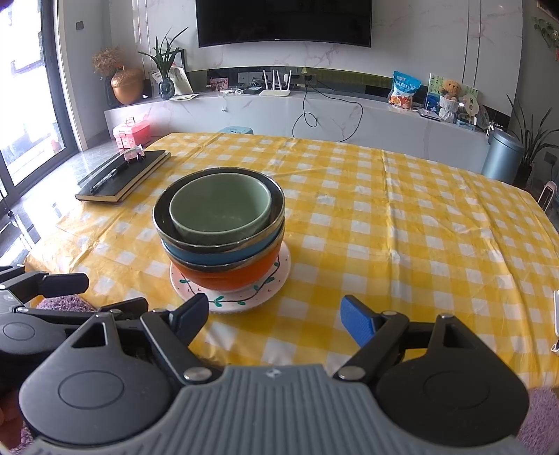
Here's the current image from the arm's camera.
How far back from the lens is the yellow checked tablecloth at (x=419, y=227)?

39 cm

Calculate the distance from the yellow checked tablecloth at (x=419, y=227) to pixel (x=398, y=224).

4 cm

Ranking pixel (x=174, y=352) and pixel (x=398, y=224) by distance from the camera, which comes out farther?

pixel (x=398, y=224)

